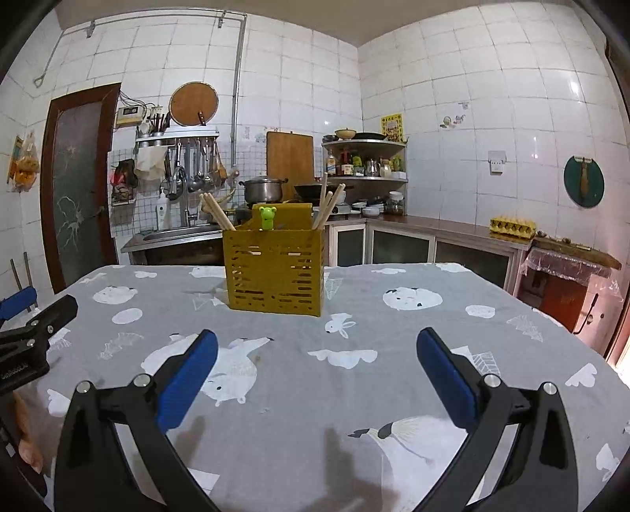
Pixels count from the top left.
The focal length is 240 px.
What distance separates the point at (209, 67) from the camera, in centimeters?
128.8 cm
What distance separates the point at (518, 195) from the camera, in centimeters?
118.3 cm
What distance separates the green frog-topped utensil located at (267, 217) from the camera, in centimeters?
32.8 cm
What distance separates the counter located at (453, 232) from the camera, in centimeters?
115.3 cm
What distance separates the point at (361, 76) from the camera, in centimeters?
206.0 cm
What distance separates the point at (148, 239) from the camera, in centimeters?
106.2 cm
